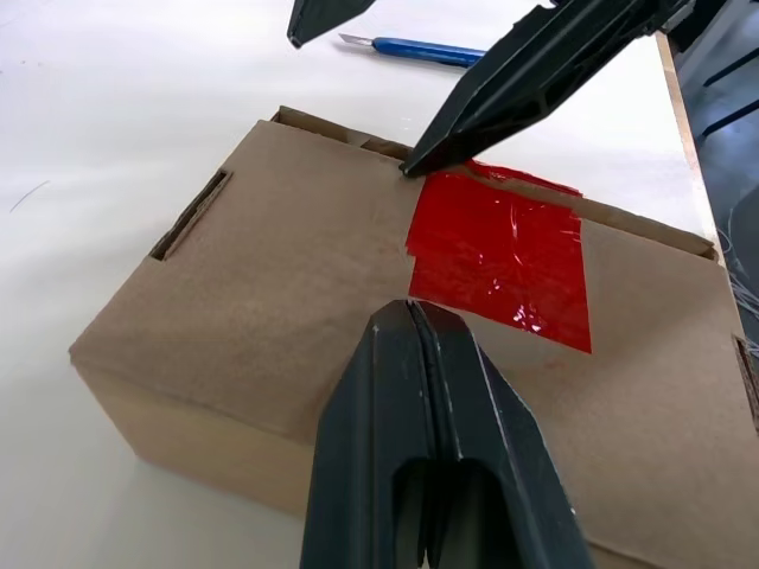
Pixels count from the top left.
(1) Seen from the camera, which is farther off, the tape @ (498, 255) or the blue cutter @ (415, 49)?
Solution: the blue cutter
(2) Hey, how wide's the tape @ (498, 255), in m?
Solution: 0.047 m
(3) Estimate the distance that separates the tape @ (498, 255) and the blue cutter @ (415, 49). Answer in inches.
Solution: 8.6 in
